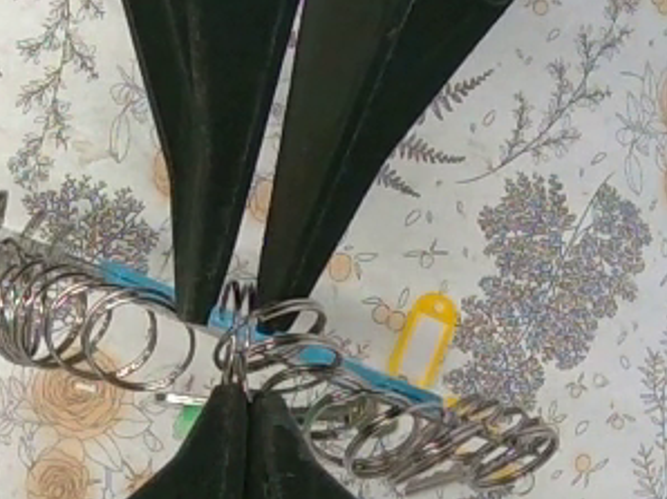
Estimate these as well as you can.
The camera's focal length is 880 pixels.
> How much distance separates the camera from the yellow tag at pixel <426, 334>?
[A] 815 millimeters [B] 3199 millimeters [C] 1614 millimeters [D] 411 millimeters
[D]
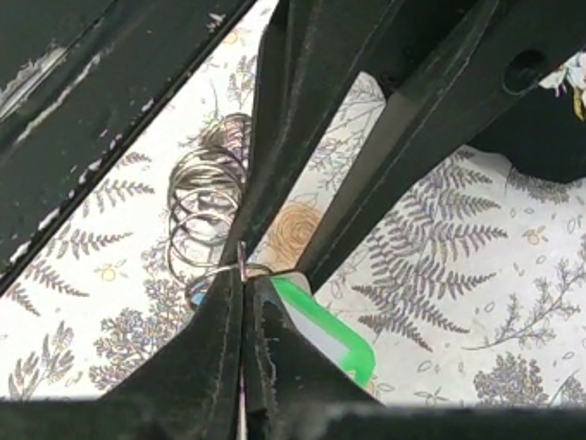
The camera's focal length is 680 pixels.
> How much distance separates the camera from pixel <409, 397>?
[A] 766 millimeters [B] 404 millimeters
[B]
